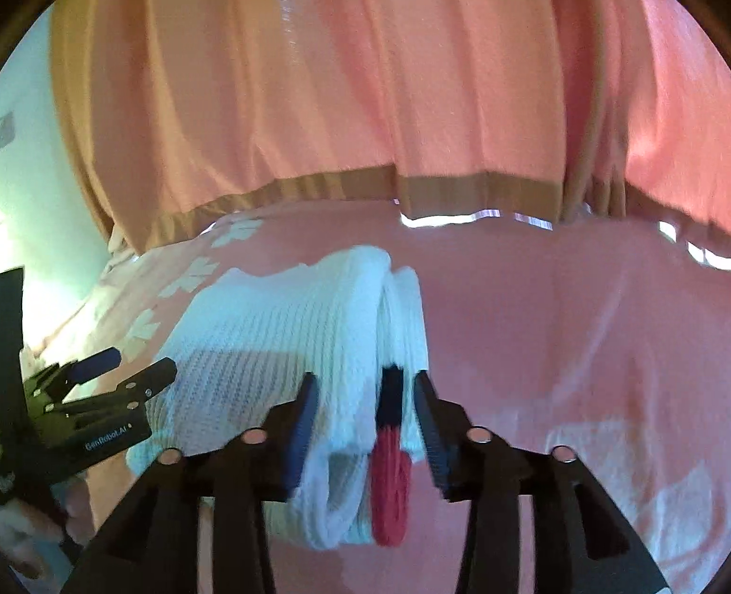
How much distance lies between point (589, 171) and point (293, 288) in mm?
449

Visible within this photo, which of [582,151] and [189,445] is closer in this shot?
[189,445]

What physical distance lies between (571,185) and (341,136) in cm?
36.8

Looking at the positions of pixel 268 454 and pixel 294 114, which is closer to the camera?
pixel 268 454

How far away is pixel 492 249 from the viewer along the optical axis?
1.086ft

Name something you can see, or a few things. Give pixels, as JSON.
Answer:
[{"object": "pale wall", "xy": [18, 155]}]

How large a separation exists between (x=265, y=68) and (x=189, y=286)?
35.5 cm

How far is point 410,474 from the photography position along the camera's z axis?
0.15 m

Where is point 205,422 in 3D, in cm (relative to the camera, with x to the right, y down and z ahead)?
(-9.0, 7.0, 13.4)

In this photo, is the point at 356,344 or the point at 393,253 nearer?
the point at 356,344

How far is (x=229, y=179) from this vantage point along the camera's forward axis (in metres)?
0.47

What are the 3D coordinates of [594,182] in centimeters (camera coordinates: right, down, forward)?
(37.6, -19.2, 33.7)

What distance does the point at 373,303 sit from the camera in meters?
0.19

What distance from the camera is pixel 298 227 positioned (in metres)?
0.44

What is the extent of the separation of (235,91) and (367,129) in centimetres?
24.0

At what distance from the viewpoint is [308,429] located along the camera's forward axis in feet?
0.31

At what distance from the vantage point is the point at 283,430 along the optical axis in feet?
0.27

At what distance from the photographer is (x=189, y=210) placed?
0.51m
